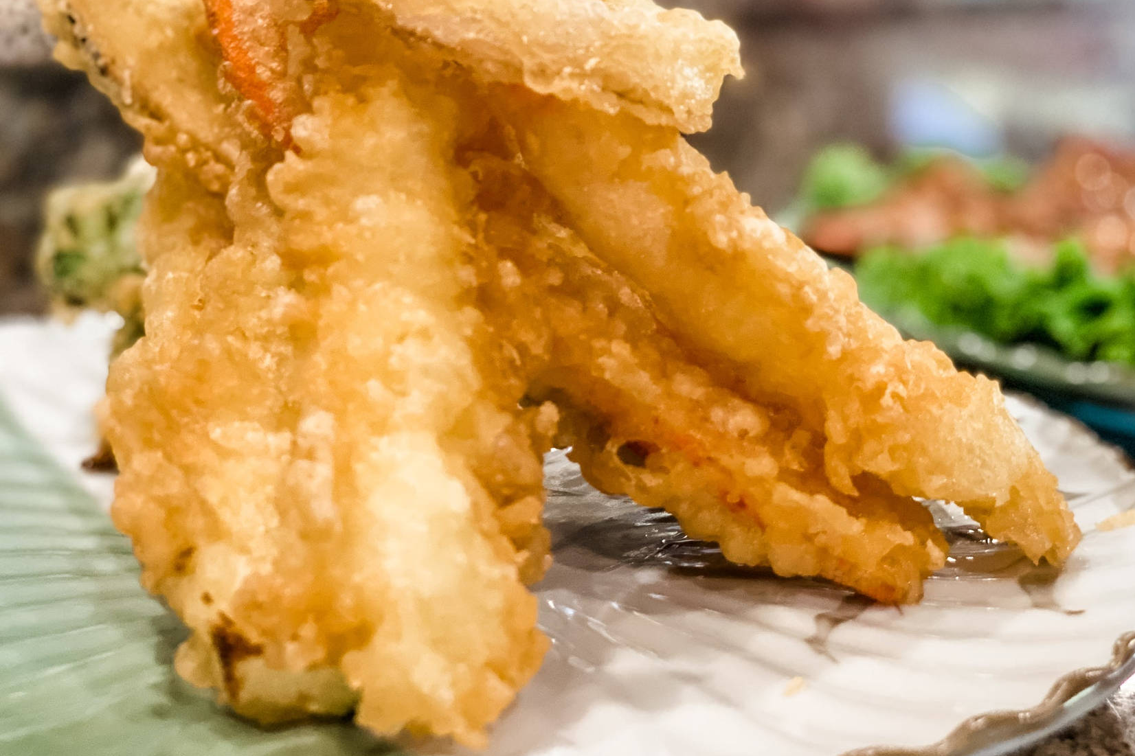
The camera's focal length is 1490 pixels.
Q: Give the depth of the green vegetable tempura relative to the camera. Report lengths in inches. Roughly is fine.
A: 11
